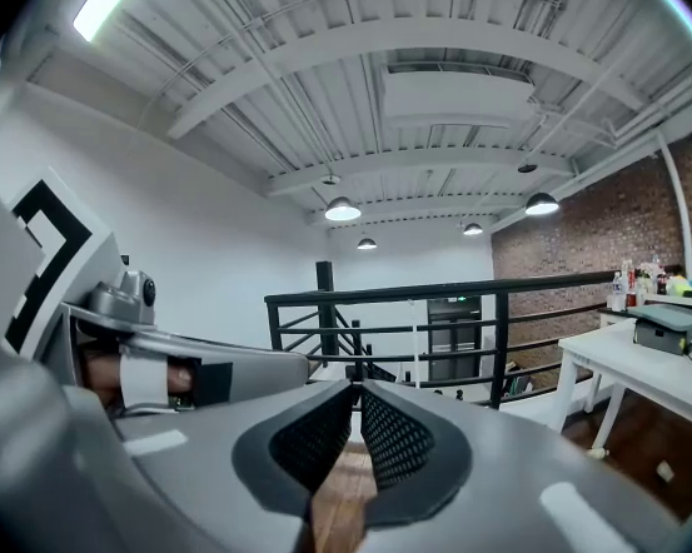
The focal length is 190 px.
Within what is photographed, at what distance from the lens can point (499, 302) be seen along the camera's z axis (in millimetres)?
859

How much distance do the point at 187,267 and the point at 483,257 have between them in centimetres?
761.1

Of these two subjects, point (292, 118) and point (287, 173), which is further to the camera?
point (287, 173)

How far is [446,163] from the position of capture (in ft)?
7.93

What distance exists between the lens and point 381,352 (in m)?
5.89

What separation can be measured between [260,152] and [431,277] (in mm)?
5754

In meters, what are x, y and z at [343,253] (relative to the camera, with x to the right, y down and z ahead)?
(-0.093, -0.830, 6.711)

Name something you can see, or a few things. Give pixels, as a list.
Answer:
- handle (417,369)

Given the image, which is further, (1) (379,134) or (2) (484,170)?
(2) (484,170)

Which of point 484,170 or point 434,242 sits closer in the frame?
point 484,170

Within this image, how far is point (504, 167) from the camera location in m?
2.22

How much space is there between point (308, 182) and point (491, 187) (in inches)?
161.40

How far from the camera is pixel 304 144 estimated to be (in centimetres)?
247.5

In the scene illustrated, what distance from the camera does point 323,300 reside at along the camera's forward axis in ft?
3.64

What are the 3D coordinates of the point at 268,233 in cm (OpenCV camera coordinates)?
(-144.5, -81.0, 337.9)

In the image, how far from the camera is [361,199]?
14.778 feet

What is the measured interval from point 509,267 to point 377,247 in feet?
14.23

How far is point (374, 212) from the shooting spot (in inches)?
183.45
